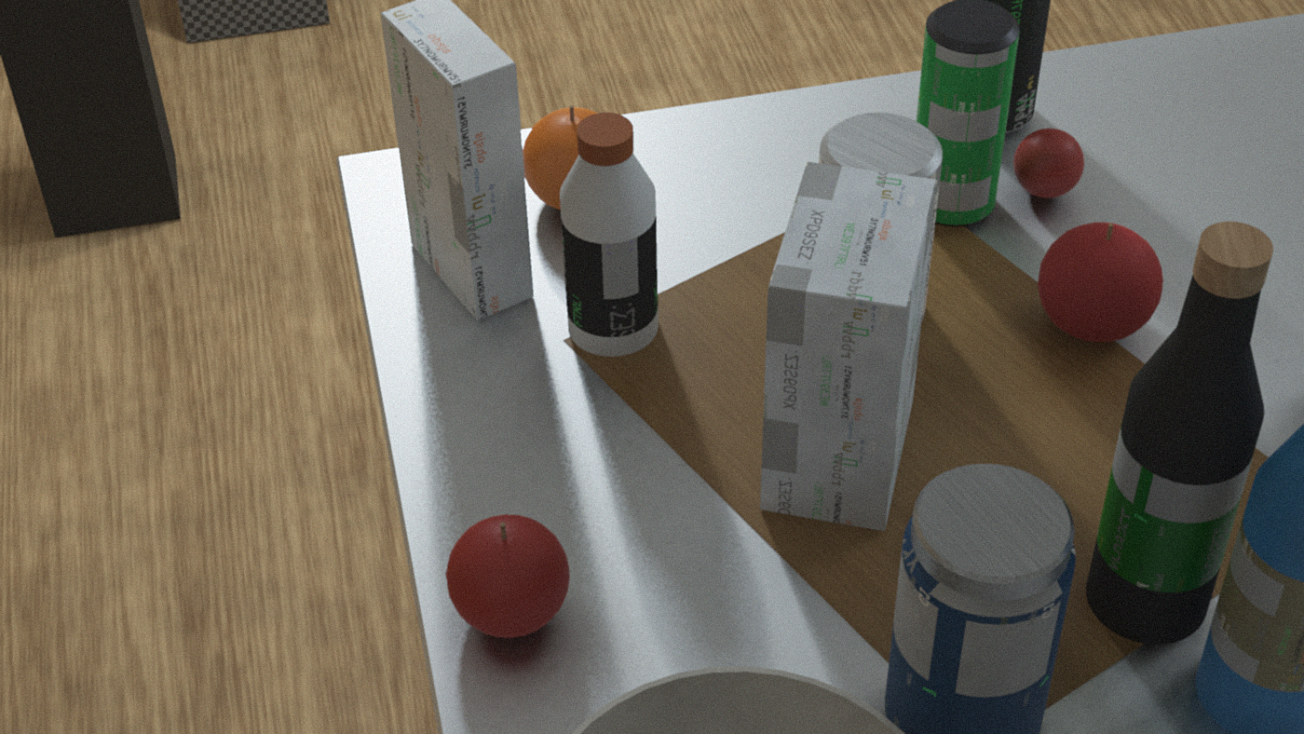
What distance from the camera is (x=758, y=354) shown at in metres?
1.094

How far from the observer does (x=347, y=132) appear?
2.531 metres

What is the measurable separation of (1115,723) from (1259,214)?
0.406 meters

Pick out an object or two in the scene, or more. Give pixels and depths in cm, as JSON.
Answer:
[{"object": "can", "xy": [968, 102], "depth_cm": 110.4}, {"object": "box", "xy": [844, 343], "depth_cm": 91.2}]

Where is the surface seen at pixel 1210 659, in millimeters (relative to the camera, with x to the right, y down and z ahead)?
(261, 136, 898)

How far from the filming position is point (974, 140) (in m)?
1.122

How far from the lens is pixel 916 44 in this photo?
265.8cm

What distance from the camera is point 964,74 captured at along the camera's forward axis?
3.578 ft

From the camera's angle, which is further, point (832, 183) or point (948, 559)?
point (832, 183)

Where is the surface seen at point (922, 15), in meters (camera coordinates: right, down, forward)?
(0.382, -0.496, 2.709)

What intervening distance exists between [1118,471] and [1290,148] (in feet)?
1.399

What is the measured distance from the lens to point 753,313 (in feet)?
3.672

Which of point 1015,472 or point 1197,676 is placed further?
point 1197,676

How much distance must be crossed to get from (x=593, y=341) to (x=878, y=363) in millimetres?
224

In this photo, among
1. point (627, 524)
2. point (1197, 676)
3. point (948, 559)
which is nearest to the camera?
point (948, 559)

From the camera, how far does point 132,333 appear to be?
7.402 ft

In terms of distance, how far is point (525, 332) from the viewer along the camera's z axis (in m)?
1.111

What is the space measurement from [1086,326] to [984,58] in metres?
0.162
